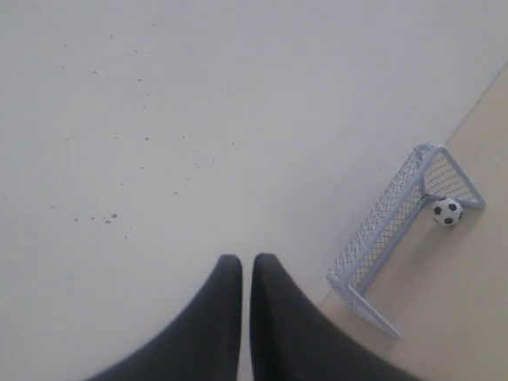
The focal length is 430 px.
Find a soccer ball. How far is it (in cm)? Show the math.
Position in the image: (447, 210)
Edge pixels: (432, 212), (462, 212)
Apparent size = 462 − 432 = 30 px
Real size ≈ 3.9 cm
Depth = focal length × real size ÷ apparent size = 430 × 3.9 ÷ 30 = 55.9 cm
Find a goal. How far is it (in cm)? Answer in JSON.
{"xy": [358, 263], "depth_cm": 46.5}
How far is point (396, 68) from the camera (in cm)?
58.3
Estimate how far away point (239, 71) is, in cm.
50.7
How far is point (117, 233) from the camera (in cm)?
49.1
